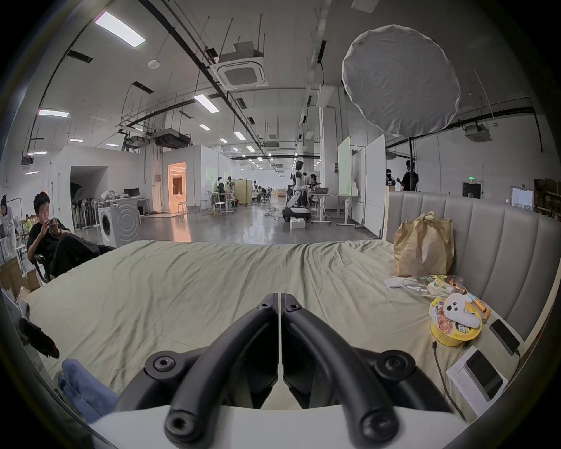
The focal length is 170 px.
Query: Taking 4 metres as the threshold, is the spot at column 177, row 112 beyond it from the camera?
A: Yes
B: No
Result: A
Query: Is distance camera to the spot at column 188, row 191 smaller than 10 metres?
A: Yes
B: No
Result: A
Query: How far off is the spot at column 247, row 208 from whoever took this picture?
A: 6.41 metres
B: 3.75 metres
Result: A
